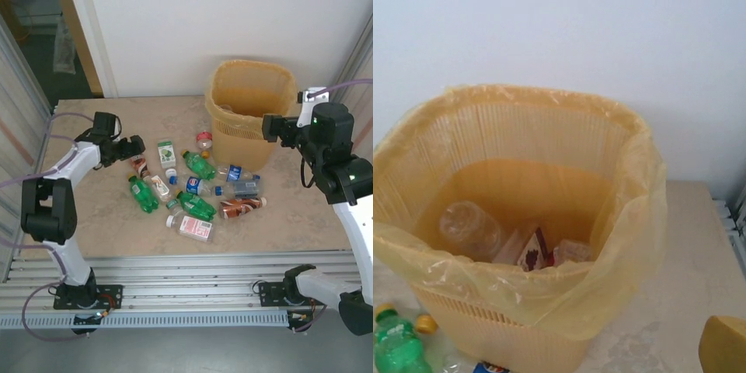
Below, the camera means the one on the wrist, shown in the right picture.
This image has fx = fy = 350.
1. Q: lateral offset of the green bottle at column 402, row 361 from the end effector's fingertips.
16.2cm left
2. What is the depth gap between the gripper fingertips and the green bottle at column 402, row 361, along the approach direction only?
around 23.1cm
